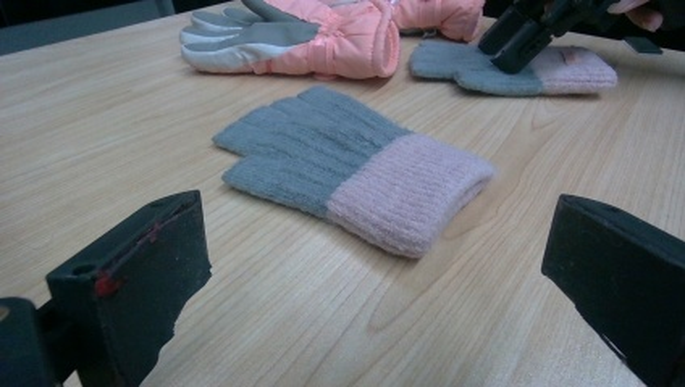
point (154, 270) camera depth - 7.3 cm
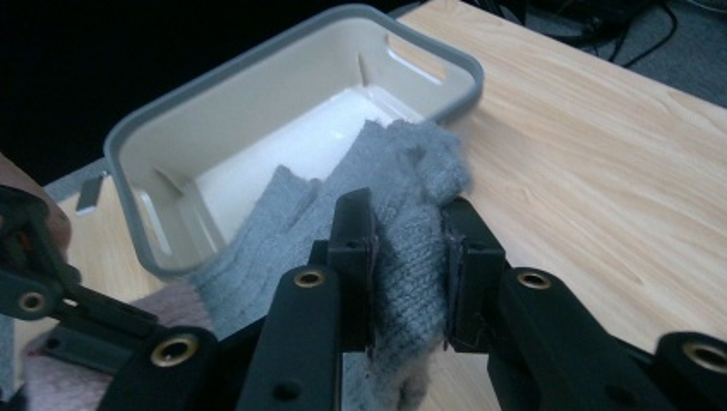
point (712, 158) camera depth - 29.1 cm
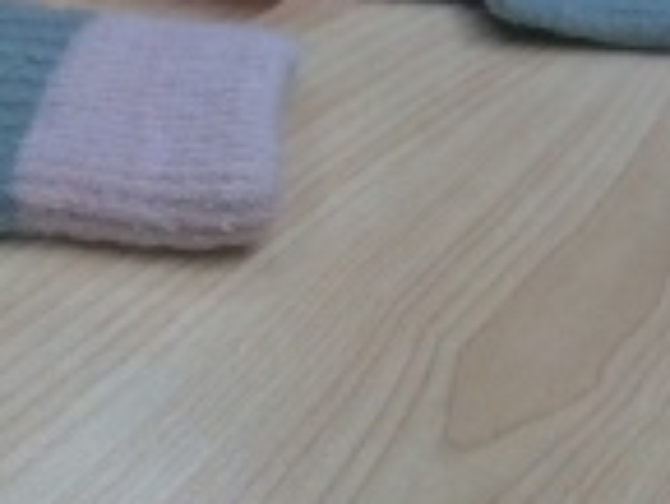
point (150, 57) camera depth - 24.0 cm
